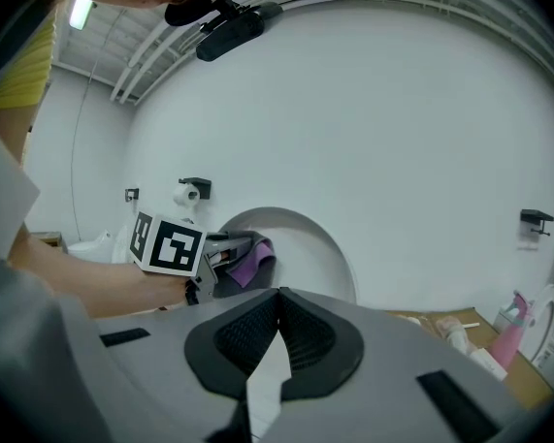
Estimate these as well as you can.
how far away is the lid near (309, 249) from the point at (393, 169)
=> 42.5 cm
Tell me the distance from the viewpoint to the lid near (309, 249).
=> 24.9 cm
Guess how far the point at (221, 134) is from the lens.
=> 66.8 cm
